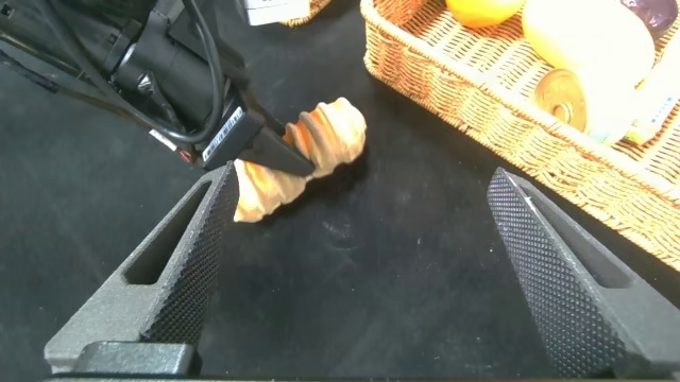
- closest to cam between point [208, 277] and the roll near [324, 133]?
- The nearer one is point [208, 277].
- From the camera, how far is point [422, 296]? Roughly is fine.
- About 26 centimeters.
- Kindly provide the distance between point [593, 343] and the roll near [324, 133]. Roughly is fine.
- Straight line: 23 centimeters.
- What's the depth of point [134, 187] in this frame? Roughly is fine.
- It's roughly 33 centimeters from the lens.
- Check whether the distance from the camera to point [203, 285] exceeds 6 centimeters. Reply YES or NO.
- YES
